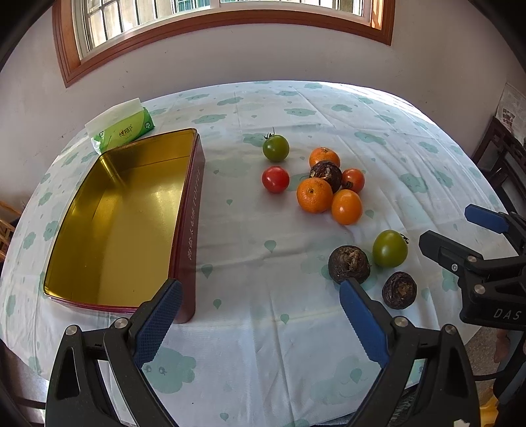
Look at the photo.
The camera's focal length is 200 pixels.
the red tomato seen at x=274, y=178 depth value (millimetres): 219
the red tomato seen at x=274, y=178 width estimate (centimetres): 3.1
